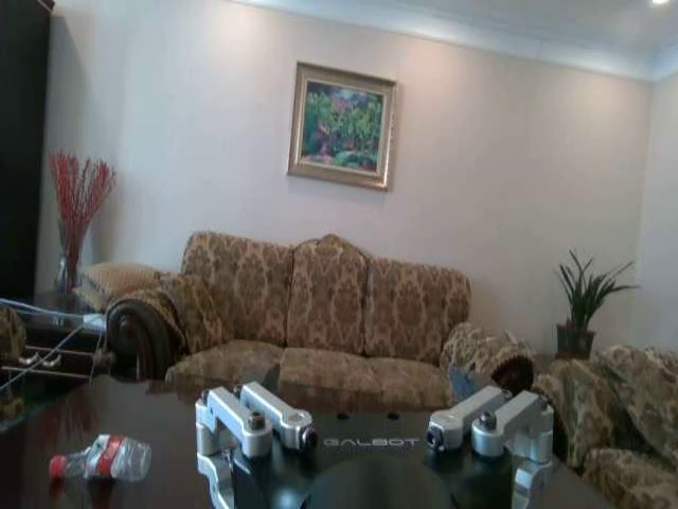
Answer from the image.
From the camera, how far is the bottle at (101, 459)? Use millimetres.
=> approx. 791 millimetres
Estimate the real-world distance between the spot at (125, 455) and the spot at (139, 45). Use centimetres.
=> approx. 269.7 centimetres
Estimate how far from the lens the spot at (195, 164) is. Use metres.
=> approx. 2.732 metres
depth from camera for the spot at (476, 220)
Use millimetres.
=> approx. 2928 millimetres
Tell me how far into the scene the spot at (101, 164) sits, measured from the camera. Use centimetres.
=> approx. 258.8 centimetres
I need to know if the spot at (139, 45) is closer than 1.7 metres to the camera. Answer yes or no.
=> no
